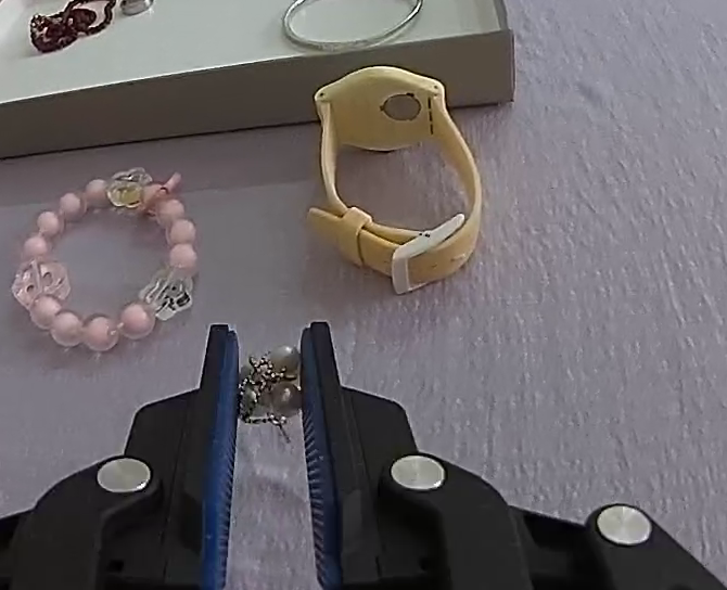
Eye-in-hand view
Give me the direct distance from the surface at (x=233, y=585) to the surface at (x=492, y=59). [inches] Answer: 8.0
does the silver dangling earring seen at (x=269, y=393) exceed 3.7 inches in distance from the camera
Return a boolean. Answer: True
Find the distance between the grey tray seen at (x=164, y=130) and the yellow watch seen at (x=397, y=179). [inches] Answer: 4.2
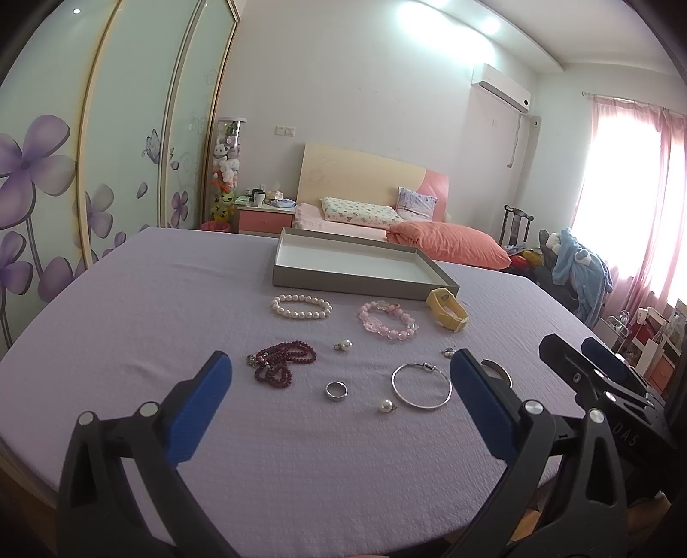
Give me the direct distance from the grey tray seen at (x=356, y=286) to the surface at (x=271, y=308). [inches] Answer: 5.5
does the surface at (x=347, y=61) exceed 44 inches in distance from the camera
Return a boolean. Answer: True
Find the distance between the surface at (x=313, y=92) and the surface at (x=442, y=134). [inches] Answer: 52.6
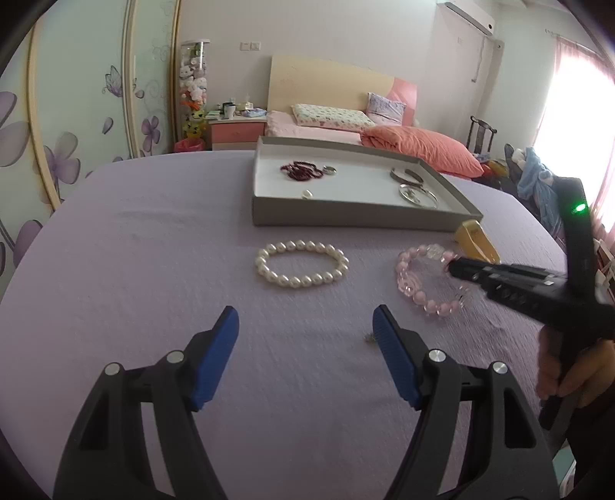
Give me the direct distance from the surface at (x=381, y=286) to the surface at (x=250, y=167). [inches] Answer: 10.3
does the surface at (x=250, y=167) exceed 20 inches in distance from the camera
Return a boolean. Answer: False
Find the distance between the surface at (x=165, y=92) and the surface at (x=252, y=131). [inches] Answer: 34.6
